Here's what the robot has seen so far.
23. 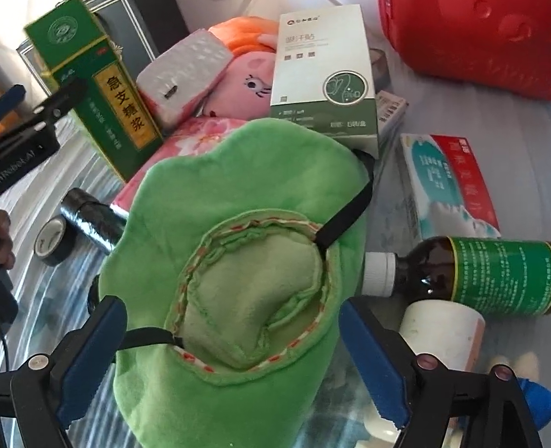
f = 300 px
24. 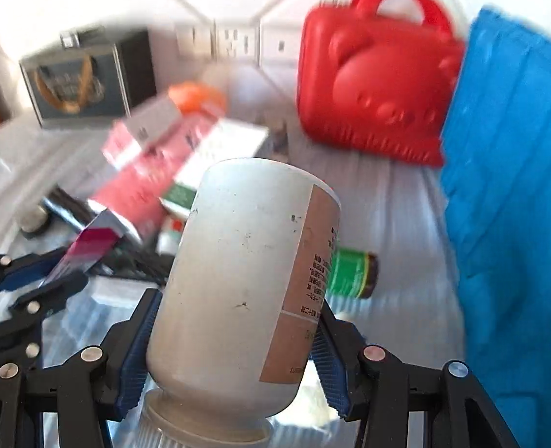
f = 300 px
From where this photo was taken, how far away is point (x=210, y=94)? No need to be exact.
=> 18 in from the camera.
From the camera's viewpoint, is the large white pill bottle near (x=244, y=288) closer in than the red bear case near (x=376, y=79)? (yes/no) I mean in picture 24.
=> yes
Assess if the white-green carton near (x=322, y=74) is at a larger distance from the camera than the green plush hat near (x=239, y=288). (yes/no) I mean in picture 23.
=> yes
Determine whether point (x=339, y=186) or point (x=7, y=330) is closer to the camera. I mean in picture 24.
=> The closer one is point (x=7, y=330).
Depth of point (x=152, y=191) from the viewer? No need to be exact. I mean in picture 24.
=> That's 12 in.
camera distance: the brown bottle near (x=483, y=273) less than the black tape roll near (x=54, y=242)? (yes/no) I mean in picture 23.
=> yes
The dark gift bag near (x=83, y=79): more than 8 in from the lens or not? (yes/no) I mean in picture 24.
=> yes
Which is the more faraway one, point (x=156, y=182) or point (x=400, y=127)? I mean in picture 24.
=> Farther: point (x=400, y=127)
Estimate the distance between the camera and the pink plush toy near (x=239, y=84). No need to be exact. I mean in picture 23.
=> That's 10 in.
